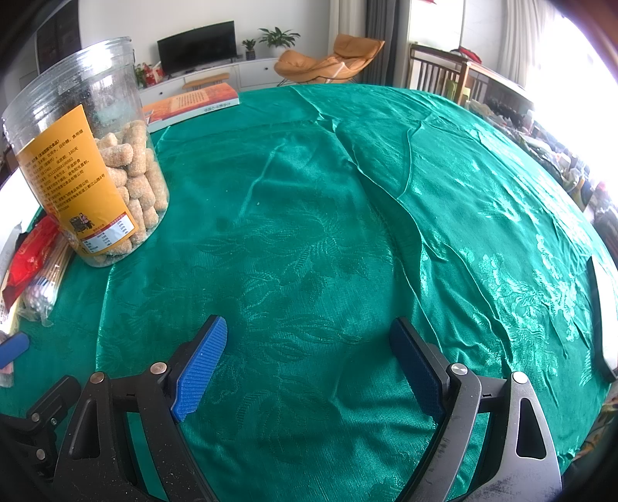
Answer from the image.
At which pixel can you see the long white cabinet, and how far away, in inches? (232, 75), 76 inches
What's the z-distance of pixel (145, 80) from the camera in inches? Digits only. 65
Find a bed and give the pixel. Can't see any bed
